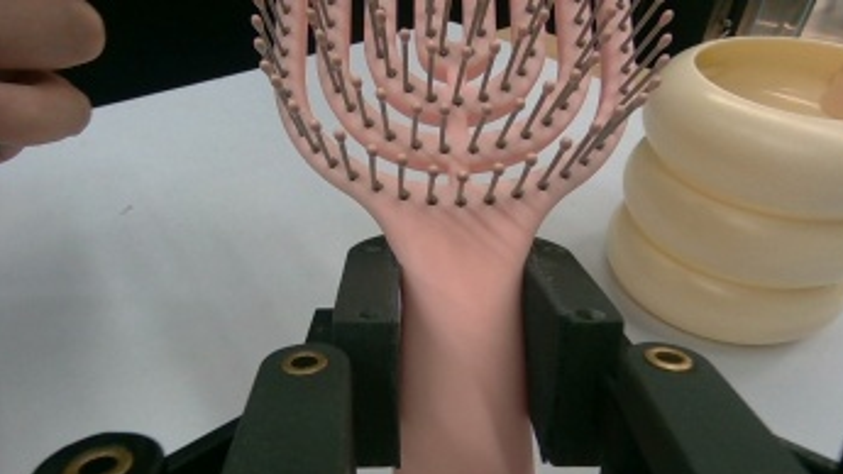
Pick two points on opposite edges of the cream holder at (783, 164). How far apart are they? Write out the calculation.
Real size ≈ 12.7 cm
Edge pixels: (738, 340), (815, 42)
Size in pixels = √((815 - 738)² + (340 - 42)²) = 308 px
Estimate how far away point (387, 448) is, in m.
0.076
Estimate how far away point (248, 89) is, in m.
0.426
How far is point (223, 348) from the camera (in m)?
0.230
